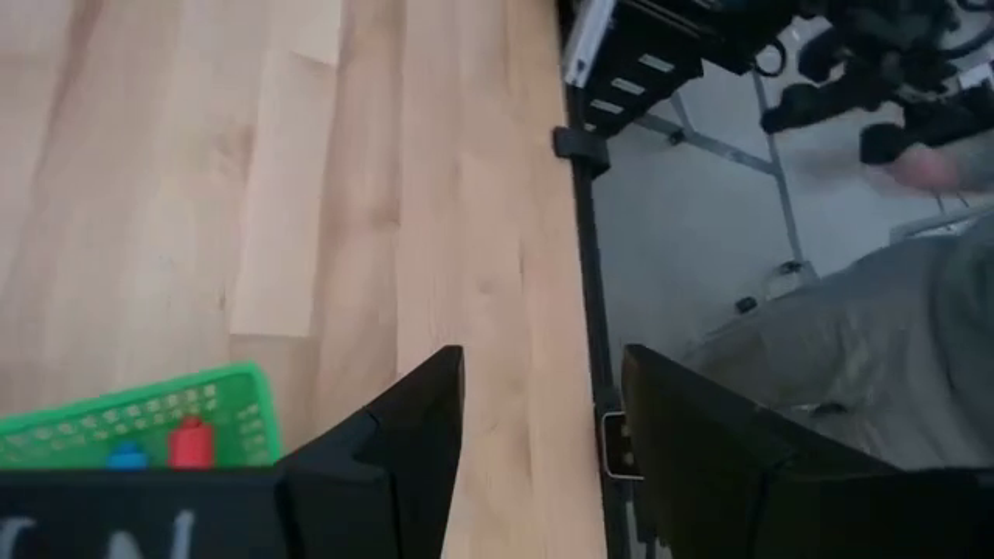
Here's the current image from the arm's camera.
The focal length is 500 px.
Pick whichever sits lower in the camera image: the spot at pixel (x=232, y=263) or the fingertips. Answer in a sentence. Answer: The fingertips are lower in the camera image.
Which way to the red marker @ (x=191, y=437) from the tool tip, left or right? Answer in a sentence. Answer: To bring the tool in line with the red marker @ (x=191, y=437), nudge it left.
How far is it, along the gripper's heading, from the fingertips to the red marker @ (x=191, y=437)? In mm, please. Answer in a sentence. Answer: Measured along the approach axis, the fingertips are short of the red marker @ (x=191, y=437) by 96 mm.
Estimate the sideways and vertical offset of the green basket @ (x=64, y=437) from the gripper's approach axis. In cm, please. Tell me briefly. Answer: You'd move 18.4 cm to the left and 7.0 cm down.
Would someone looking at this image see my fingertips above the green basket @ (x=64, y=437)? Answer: Yes.
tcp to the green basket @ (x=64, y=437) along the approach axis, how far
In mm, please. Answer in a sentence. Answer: Moving straight along its axis, the tool tip reaches the level of the green basket @ (x=64, y=437) after 68 mm.
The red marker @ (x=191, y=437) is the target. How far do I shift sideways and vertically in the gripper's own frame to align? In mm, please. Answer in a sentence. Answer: The gripper should go 154 mm to the left and 90 mm down.
